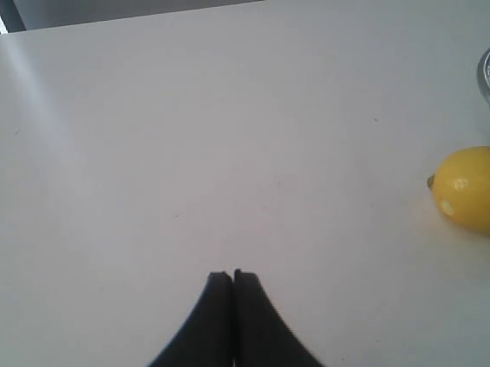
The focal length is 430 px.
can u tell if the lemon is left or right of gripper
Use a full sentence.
To line up with the lemon, the gripper must shift right.
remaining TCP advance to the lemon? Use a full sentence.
Looking down the gripper's axis, the fingertips are behind the lemon by 146 millimetres.
